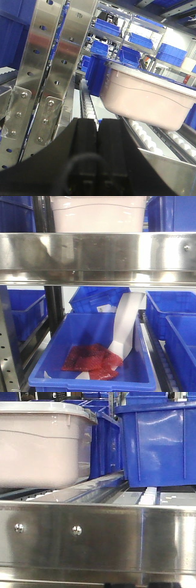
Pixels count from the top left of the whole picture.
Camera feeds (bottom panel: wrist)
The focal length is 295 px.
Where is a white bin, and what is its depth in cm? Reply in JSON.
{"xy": [14, 445], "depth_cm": 52.6}
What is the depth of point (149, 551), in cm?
28.4
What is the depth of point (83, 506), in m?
0.277
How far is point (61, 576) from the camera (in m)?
0.298
